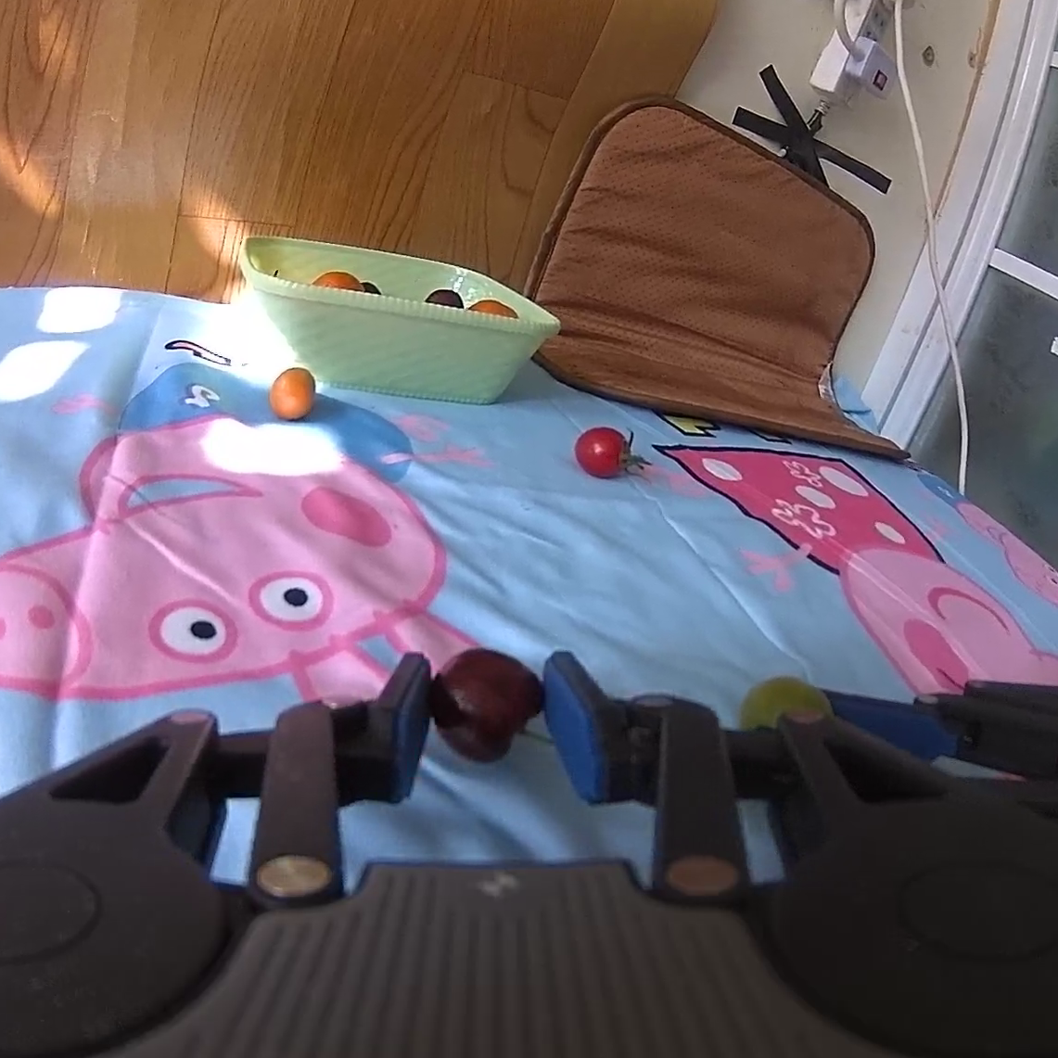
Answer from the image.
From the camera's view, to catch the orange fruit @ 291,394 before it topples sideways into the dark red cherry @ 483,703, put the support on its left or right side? right
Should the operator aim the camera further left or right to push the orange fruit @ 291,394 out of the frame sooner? right
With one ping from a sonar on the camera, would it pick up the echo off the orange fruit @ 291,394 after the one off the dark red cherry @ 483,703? yes
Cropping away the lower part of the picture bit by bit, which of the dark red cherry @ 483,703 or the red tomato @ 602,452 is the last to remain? the red tomato
